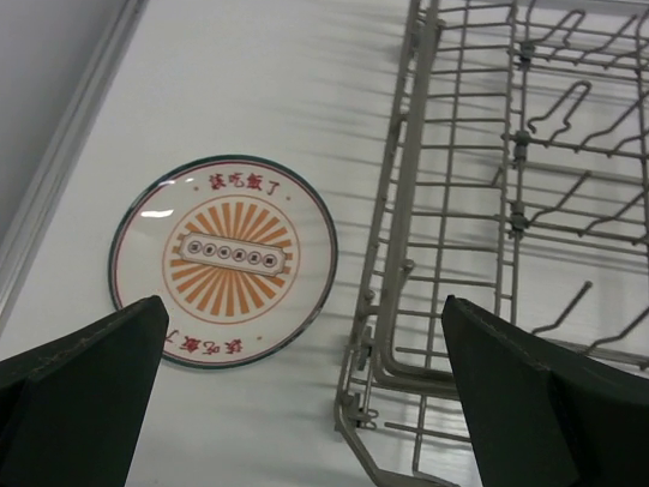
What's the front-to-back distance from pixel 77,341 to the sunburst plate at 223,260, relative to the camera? 315mm.
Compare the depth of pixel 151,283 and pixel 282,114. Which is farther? Pixel 282,114.
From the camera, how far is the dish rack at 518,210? 413mm.
